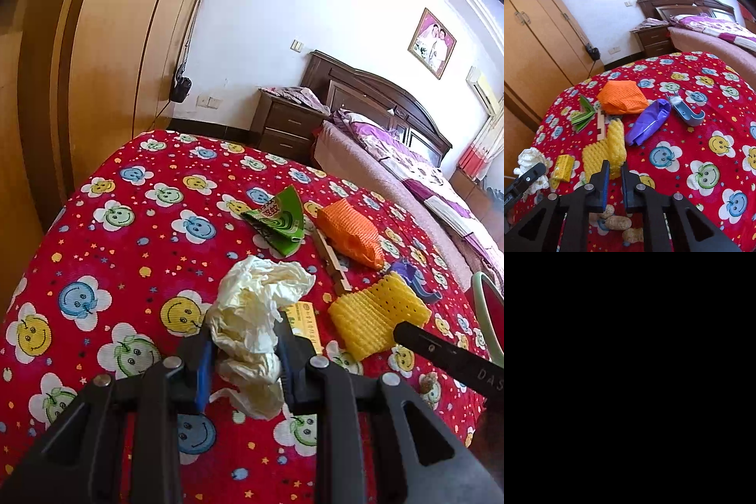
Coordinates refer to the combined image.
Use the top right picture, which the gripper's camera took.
| the red smiley cloth near (706, 147) camera distance | 11.6 centimeters |
| direct distance pixel (613, 43)–pixel (638, 193) | 192.7 centimeters |
| the green wrapper near (581, 116) depth estimate | 23.1 centimeters |
